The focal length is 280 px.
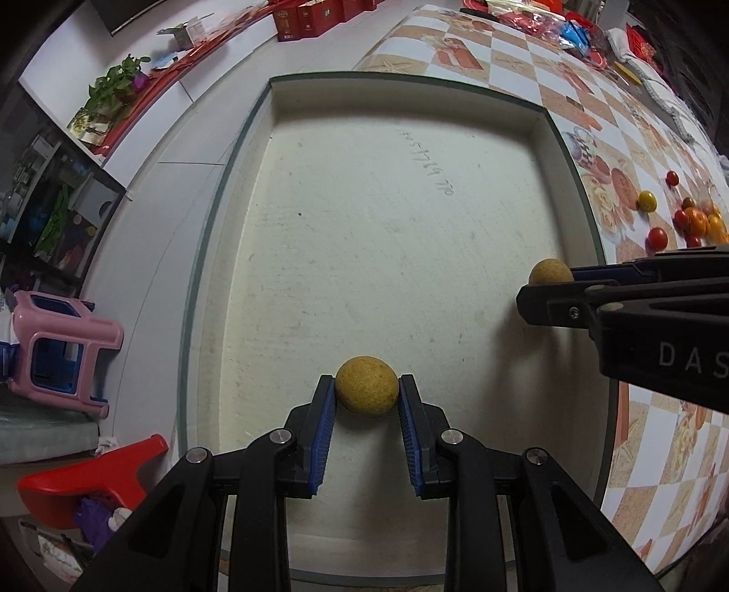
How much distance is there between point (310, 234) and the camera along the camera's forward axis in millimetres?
148

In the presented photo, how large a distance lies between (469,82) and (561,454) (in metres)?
0.320

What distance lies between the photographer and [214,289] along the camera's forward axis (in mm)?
123

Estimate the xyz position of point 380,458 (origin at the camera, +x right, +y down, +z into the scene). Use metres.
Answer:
(0.007, 0.072, 0.123)

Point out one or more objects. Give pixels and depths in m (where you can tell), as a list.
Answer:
- red plastic seat [91,478]
- empty white tray [254,150]: 0.148 m
- pink plastic stool [59,350]
- leafy potted plant [113,85]
- tan round fruit [367,386]: 0.108 m

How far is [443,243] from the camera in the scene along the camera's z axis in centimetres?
14.6

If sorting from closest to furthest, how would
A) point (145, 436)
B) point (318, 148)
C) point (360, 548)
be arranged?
point (360, 548), point (318, 148), point (145, 436)

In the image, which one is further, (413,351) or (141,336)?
(141,336)

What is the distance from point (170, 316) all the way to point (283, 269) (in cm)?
83.9

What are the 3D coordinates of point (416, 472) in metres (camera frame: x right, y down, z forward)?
(0.014, 0.046, 0.070)

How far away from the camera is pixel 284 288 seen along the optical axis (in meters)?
0.142

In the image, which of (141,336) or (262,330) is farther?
(141,336)

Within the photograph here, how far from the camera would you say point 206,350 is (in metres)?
0.114

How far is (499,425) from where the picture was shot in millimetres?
126

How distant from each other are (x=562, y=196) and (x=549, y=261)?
3.28 inches

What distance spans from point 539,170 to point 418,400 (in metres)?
0.188

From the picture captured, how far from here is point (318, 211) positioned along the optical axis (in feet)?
0.497

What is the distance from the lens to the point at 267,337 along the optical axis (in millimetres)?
137
